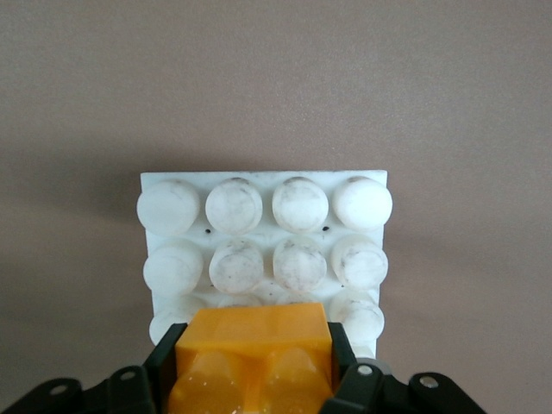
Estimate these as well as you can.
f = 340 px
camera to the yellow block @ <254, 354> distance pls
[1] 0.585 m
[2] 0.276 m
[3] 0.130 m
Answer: 3
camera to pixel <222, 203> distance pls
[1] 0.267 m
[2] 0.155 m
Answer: 2
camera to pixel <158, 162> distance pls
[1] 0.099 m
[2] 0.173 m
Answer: 2
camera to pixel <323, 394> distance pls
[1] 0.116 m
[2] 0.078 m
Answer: 1
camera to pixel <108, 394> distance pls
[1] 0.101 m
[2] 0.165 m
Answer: 1
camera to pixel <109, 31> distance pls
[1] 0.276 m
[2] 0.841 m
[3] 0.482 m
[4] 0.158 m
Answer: 4
